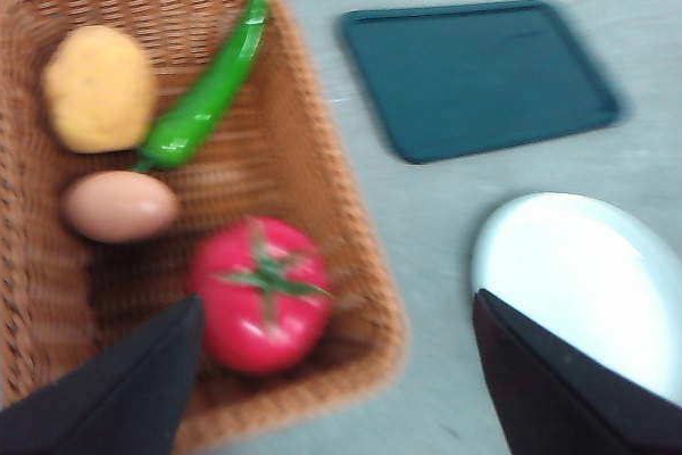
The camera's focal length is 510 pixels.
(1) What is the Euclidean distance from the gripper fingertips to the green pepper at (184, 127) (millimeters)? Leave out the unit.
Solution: 249
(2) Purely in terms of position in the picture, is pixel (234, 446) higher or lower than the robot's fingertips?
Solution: lower
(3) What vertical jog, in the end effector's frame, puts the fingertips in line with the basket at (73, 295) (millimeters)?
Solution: down by 92
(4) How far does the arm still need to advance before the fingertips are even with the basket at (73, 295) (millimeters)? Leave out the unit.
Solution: 148
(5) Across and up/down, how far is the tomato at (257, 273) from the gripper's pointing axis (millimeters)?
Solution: left by 45 and down by 69
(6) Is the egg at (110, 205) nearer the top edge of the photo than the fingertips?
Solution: yes
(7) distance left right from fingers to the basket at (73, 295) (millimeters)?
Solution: left by 152
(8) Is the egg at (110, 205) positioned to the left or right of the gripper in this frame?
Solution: left
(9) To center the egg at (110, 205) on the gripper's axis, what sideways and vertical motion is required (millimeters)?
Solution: left by 133 and down by 45
